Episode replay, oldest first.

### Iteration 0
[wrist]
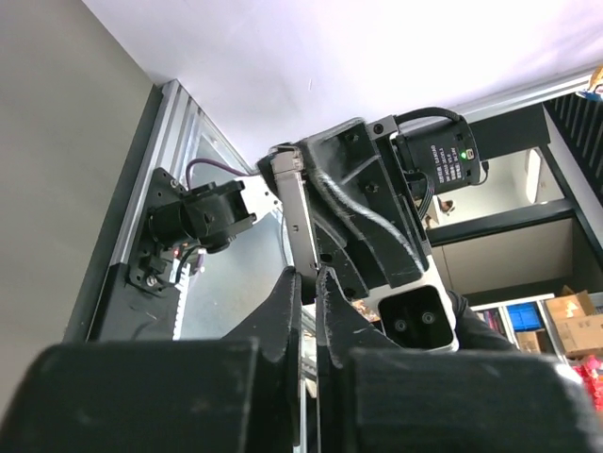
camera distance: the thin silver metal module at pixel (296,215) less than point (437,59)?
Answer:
Yes.
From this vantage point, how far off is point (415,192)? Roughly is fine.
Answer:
28 cm.
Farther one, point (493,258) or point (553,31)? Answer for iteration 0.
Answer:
Point (493,258).

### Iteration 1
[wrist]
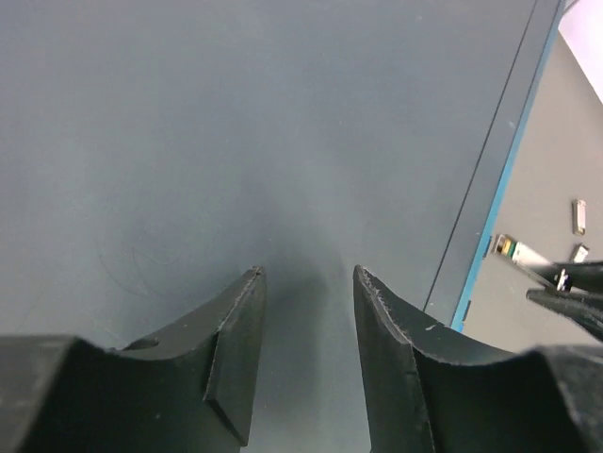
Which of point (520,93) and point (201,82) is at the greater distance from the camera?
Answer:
Point (520,93).
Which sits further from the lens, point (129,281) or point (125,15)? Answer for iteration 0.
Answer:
Point (125,15).

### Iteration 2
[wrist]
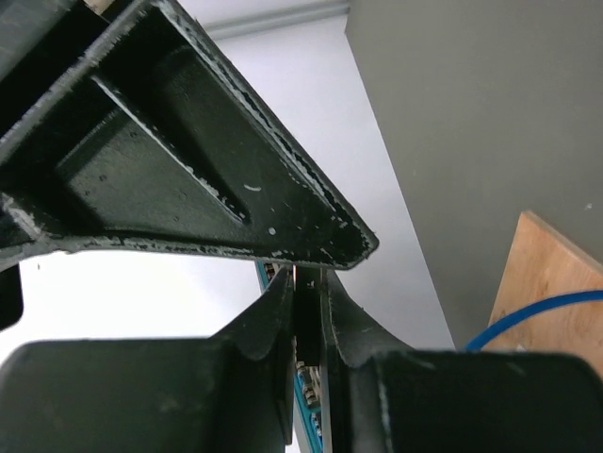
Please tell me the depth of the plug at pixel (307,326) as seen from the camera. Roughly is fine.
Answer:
12 cm.
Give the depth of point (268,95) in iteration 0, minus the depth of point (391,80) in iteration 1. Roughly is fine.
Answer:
53 cm.

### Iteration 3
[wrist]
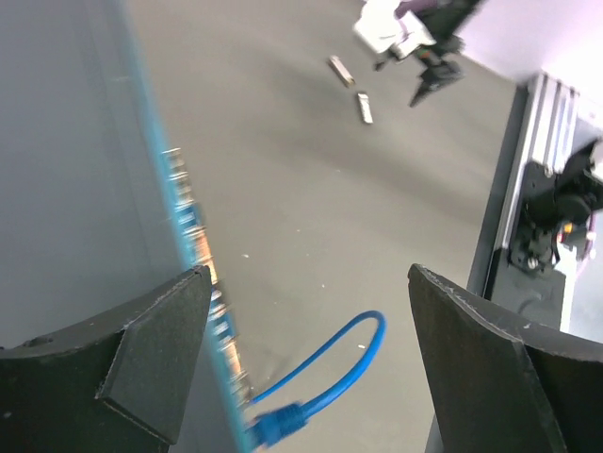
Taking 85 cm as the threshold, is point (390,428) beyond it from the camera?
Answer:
No.
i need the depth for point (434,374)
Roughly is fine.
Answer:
12 cm.

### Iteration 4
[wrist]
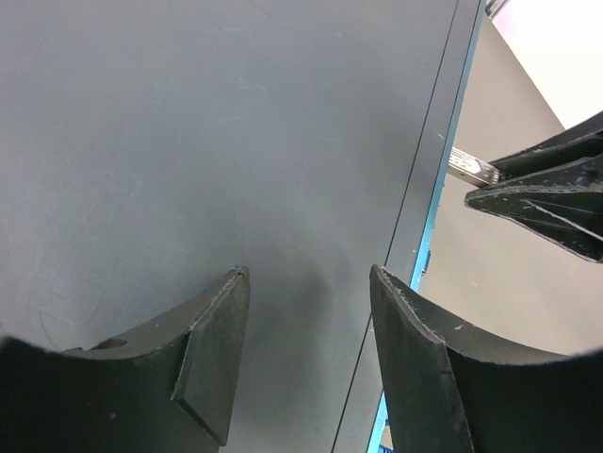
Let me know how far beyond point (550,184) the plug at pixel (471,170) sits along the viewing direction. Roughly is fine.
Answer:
3 cm.
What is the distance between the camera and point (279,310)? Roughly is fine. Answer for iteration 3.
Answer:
46 cm.
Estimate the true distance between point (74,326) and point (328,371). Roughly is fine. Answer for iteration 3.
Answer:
40 cm.
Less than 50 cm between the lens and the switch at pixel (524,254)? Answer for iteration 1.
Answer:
Yes.
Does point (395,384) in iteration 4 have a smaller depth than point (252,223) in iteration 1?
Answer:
Yes.
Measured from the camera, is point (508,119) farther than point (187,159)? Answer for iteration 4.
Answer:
Yes.
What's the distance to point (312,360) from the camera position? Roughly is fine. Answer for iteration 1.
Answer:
16 cm.
